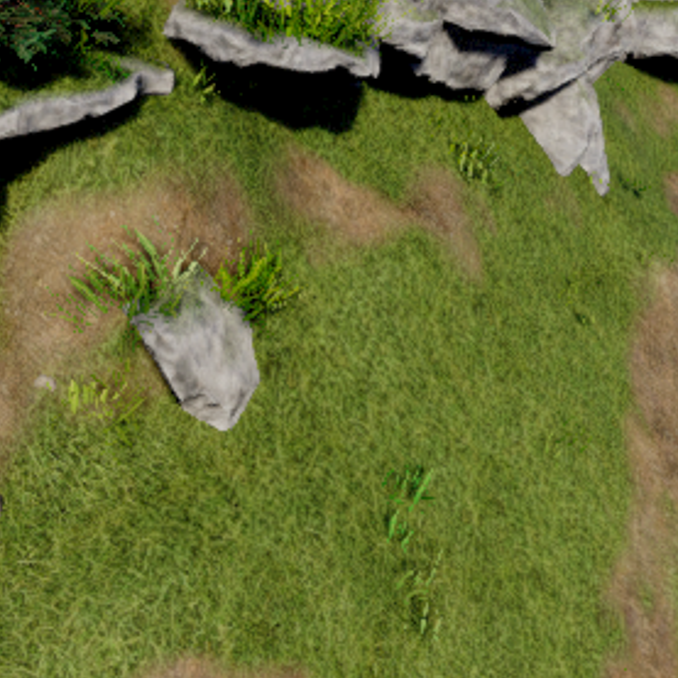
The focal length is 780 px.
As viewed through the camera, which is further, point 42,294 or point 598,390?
point 598,390

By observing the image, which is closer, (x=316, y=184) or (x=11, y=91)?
(x=11, y=91)

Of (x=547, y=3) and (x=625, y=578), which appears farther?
(x=547, y=3)

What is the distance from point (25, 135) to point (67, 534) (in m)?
2.79

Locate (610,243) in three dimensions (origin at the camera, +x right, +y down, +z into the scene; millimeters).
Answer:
(4105, -1407, 11316)

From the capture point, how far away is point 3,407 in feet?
20.6

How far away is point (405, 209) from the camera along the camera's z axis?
883cm

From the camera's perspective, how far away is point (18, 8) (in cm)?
573

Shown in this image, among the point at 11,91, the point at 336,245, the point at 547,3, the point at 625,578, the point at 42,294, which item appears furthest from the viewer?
the point at 547,3

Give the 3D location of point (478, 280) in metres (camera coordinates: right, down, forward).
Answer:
(1.66, -0.70, 9.17)

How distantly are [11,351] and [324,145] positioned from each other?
3698mm

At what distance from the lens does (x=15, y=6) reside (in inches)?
238

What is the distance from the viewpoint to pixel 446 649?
25.1 feet

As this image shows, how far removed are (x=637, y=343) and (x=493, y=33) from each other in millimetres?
4818

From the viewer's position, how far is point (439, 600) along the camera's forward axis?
7.73 metres

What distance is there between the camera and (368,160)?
8931mm

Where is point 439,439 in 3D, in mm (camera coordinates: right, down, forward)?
(1064, 976, 8246)

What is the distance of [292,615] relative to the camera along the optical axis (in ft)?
22.3

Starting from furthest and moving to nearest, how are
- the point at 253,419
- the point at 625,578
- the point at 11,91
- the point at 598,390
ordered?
the point at 598,390 > the point at 625,578 > the point at 253,419 > the point at 11,91

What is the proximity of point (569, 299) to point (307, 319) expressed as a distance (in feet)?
13.7

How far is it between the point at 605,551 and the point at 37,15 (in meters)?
7.59

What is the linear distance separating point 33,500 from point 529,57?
7661 millimetres

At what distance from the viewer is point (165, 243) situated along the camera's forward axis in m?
6.71
